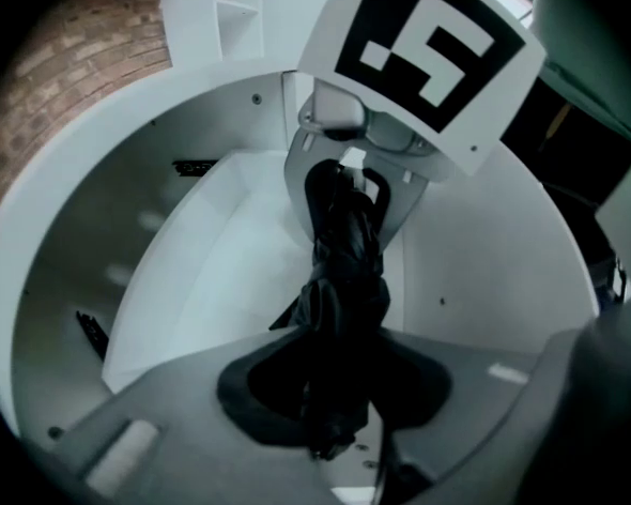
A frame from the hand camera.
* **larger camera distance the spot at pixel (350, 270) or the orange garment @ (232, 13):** no orange garment visible
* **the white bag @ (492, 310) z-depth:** not visible
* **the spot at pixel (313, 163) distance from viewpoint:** 0.104 metres
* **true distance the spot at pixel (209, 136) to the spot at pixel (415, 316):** 0.473 metres
